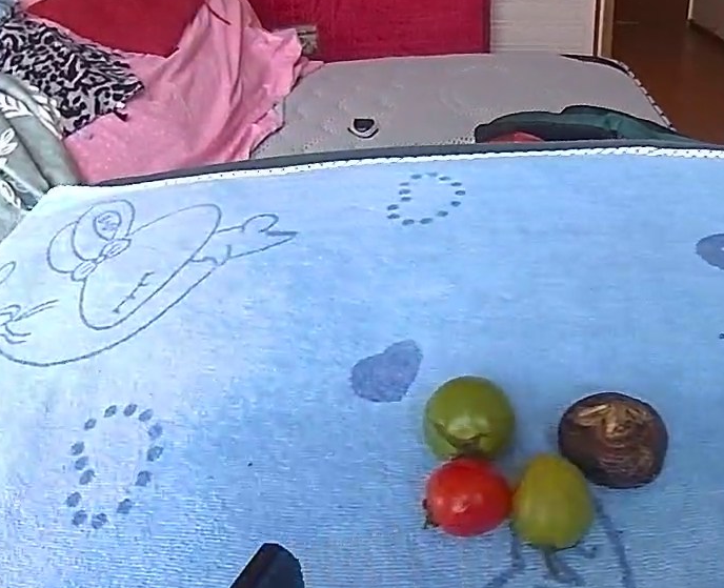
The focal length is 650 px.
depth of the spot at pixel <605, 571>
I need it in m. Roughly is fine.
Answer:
About 0.19 meters.
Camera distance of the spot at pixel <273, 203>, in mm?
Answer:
About 436 millimeters from the camera.
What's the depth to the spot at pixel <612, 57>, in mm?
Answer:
3475 millimeters from the camera.
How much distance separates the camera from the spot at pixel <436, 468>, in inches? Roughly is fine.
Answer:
9 inches, roughly.
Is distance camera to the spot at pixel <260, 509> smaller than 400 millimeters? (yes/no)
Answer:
Yes
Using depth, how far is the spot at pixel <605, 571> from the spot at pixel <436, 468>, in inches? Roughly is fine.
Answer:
They're about 3 inches apart.
